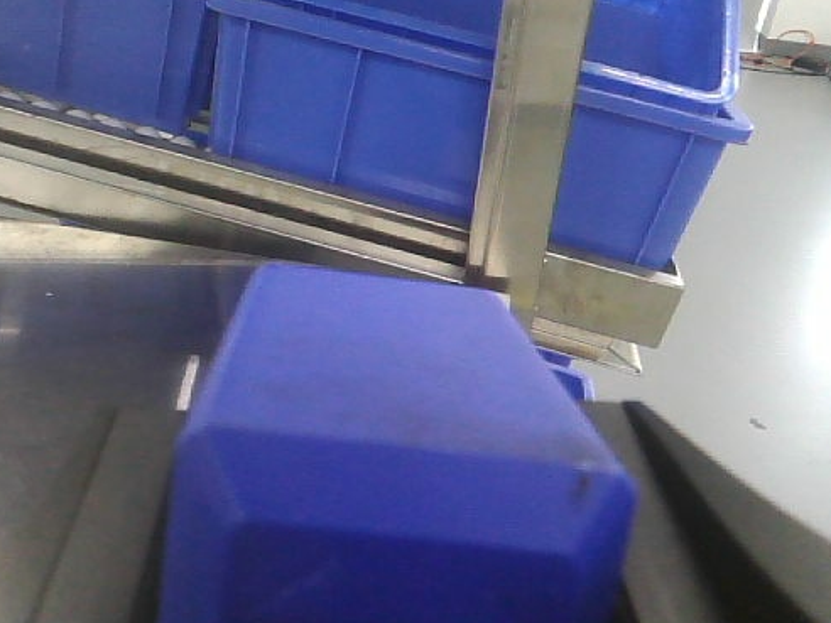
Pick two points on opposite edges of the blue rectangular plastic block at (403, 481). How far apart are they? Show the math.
Actual size: about 4.2 cm
Edge pixels: (176, 461), (632, 502)
Size in the image = sqrt((632 - 176)^2 + (502 - 461)^2) = 458 px
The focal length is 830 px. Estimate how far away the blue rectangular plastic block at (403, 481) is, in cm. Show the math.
Depth = focal length * actual size / size in the image = 830 * 4.2 / 458 = 7.6 cm
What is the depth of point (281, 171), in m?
0.770
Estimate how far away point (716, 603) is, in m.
0.079
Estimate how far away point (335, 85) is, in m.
0.728
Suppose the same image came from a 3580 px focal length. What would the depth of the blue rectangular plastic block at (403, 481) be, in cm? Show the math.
Depth = focal length * actual size / size in the image = 3580 * 4.2 / 458 = 32.8 cm
